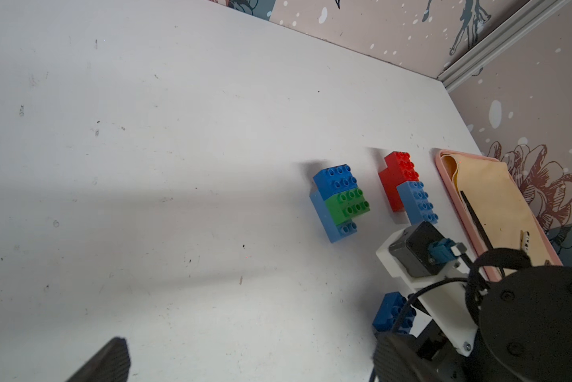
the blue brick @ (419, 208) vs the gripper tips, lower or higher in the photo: higher
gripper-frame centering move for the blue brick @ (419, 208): right by 242 mm and down by 101 mm
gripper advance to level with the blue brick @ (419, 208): 269 mm
